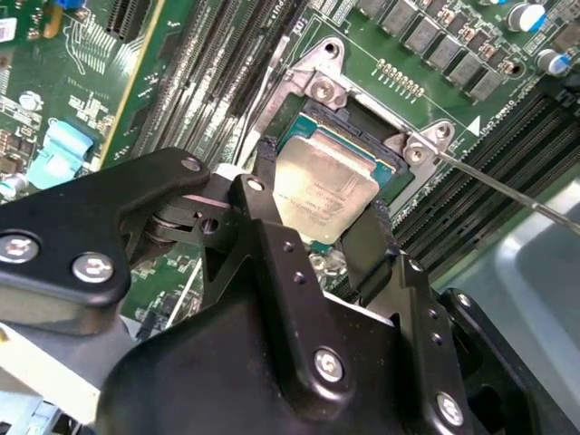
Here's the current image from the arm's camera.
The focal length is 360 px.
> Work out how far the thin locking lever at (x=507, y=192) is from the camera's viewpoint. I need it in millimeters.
114mm.
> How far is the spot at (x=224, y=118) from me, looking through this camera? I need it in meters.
0.145m.
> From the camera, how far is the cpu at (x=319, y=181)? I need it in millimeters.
140mm.
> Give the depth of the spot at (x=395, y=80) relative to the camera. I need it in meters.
0.136m.
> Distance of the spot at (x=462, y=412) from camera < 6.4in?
Yes.
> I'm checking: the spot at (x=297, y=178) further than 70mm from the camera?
Yes.
